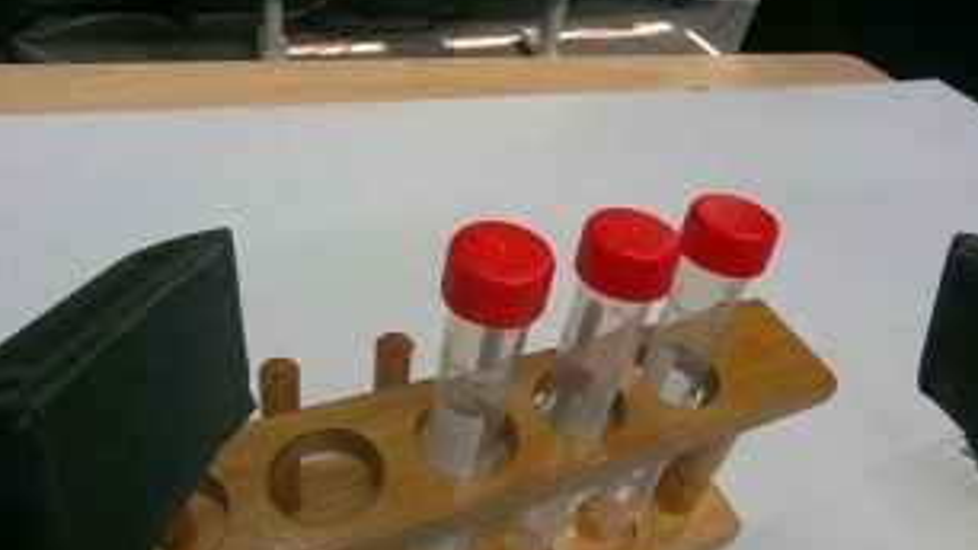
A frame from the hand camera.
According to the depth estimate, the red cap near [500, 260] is 12.9 cm from the camera.
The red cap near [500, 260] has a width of 2.0 cm.
